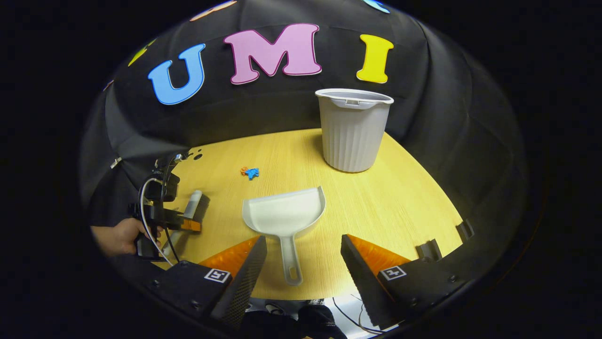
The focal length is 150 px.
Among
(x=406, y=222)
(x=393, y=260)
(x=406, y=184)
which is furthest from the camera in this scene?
(x=406, y=184)

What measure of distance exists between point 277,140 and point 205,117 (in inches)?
15.49

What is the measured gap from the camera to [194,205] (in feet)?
1.093

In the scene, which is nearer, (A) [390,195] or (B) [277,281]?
(B) [277,281]

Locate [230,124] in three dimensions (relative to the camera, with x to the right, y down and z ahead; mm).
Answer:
(-351, -272, 648)

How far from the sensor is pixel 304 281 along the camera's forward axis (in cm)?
21.9

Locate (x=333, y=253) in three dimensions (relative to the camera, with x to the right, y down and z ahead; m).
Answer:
(0.065, 0.188, 0.268)

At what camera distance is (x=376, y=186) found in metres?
0.413

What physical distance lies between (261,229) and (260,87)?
0.600 metres

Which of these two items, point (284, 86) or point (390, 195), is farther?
point (284, 86)

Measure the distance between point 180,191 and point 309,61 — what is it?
2.509 ft

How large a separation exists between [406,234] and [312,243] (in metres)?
0.231

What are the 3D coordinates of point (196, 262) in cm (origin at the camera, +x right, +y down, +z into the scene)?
(-25.5, 24.3, 23.3)

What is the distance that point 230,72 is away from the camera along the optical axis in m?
0.432

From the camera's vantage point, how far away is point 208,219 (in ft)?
1.120

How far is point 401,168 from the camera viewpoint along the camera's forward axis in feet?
1.535

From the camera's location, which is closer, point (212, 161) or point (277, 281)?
point (277, 281)

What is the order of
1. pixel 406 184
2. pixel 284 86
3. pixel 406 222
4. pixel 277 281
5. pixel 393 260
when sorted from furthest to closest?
pixel 284 86
pixel 406 184
pixel 406 222
pixel 277 281
pixel 393 260

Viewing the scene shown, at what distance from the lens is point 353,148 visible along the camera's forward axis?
0.385m

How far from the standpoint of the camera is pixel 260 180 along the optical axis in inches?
18.35

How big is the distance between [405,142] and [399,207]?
542mm

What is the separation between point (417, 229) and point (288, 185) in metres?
0.394

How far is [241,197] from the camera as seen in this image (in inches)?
16.09
